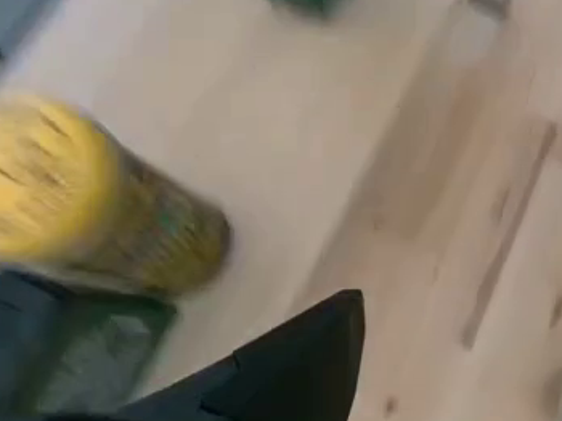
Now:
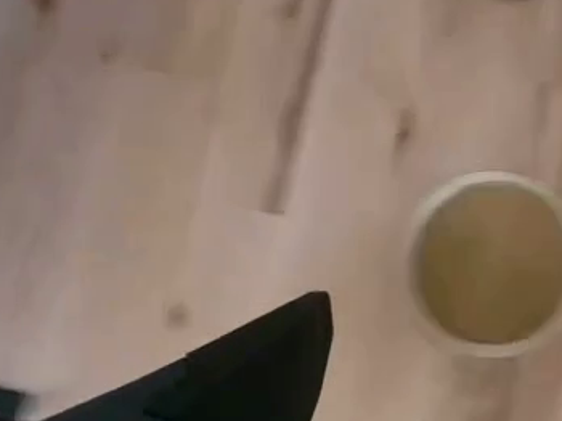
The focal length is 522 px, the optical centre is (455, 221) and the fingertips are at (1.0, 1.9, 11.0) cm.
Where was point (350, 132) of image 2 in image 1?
[523, 302]
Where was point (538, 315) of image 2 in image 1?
out of view
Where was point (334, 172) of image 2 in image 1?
[509, 328]
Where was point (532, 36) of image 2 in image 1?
out of view
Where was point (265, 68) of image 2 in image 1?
[475, 249]
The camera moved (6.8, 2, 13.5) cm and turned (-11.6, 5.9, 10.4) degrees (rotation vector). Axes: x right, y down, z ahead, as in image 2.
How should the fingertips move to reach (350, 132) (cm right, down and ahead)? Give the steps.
Same point in image 1: (523, 302)
Lens distortion: small
With the camera's turn undone = (523, 302) rotated by (11.6, -5.9, -10.4) degrees = (472, 187)
Disparity in x = 472 - 350 = 122 px
Pixels from centre = 472 - 455 = 17 px
Depth = (focal length * move right - pixels from centre * move ahead) / disparity = (522 * 6.8 - 17 * 13.5) / 122 = (3549.6 - 229.5) / 122 = 3320.1 / 122 = 27.2 cm
Right of the camera = (x - centre x) * depth / focal length = (350 - 455) * 27.2 / 522 = -5.5 cm
Down from the camera = (y - centre y) * depth / focal length = (132 - 221) * 27.2 / 522 = -4.6 cm
From the fingertips = (right, down, depth) - fingertips = (-5.5, -4.6, 27.2) - (1.0, 1.9, 11.0) = (-6.5, -6.5, 16.2) cm
Between the fingers? no
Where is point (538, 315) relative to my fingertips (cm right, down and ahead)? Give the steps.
Same point in image 1: out of view, so can't triangulate
Estimated depth ~ 16.2 cm
Right of the camera = (x - centre x) * depth / focal length = (538 - 455) * 16.2 / 522 = 2.6 cm
Down from the camera = (y - centre y) * depth / focal length = (315 - 221) * 16.2 / 522 = 2.9 cm
From the fingertips = (right, down, depth) - fingertips = (2.6, 2.9, 16.2) - (1.0, 1.9, 11.0) = (1.6, 1.0, 5.2) cm
Between the fingers? no
